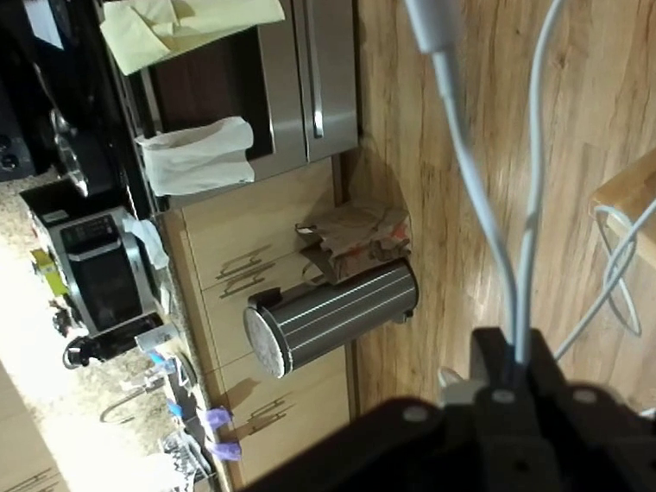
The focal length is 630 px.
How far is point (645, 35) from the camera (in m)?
1.48
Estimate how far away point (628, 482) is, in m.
0.10
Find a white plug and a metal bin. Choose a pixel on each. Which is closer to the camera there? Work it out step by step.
White plug: pixel (432, 26), depth ≈ 14.1 cm
Metal bin: pixel (334, 315), depth ≈ 242.9 cm
Comparison: 14.1 < 242.9
Closer: white plug
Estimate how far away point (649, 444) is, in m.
0.10
